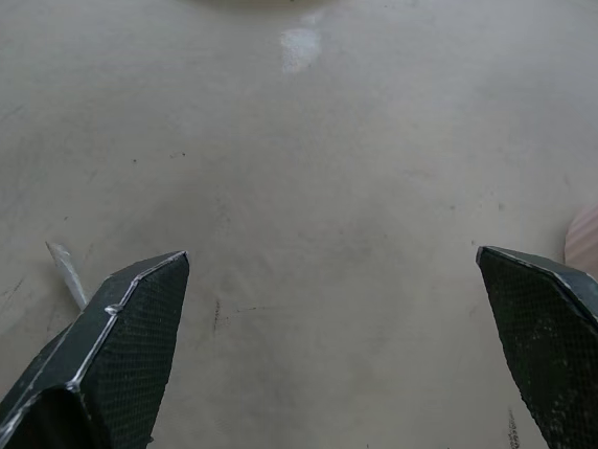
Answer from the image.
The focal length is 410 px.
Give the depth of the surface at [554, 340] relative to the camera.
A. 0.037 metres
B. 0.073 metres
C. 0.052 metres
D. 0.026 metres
B
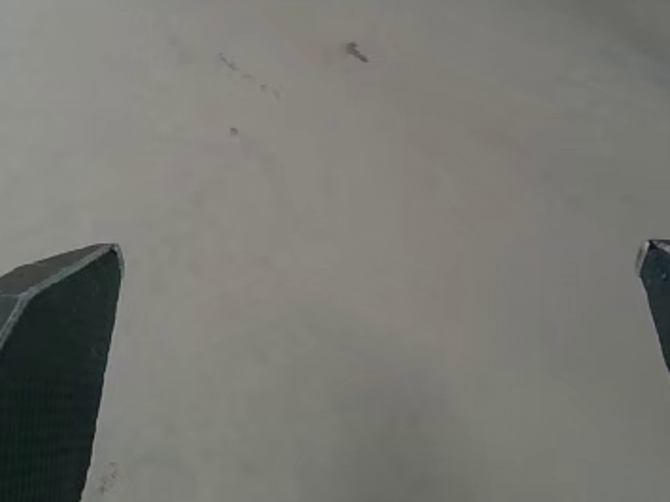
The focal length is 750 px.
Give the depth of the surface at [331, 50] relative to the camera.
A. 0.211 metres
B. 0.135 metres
A
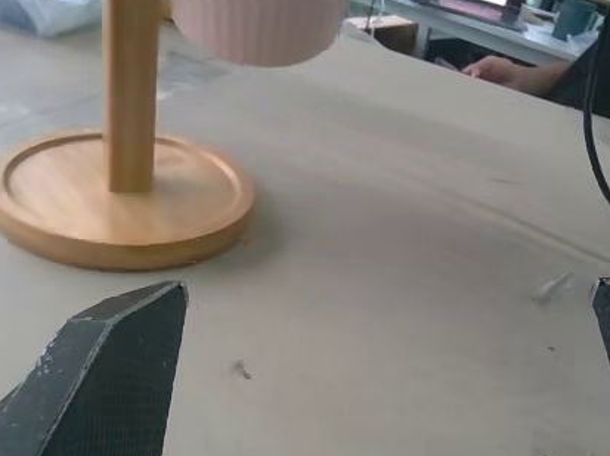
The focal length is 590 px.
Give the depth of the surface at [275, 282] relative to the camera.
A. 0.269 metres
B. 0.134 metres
A
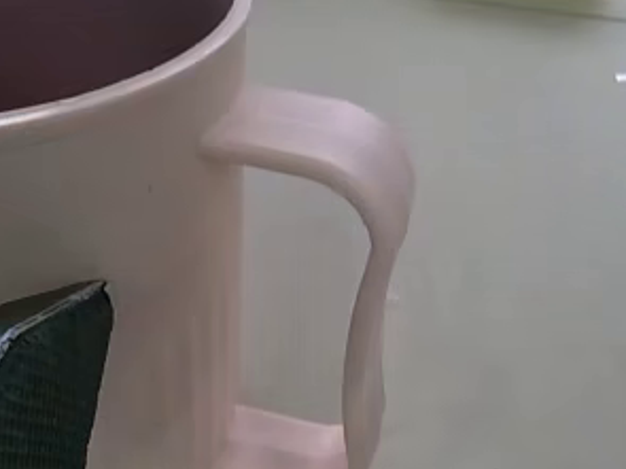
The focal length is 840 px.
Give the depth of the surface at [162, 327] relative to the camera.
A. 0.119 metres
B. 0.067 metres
A
